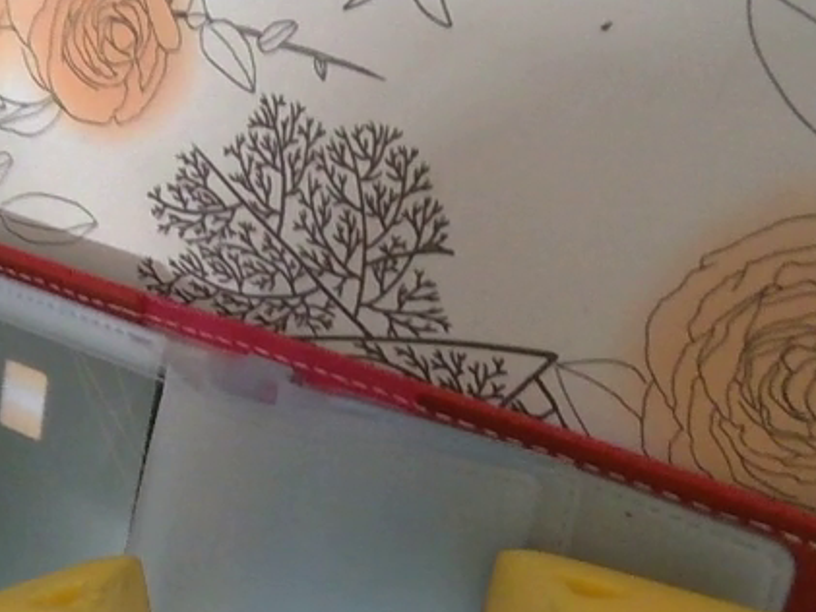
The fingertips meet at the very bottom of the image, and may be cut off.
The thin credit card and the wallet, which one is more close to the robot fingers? The wallet.
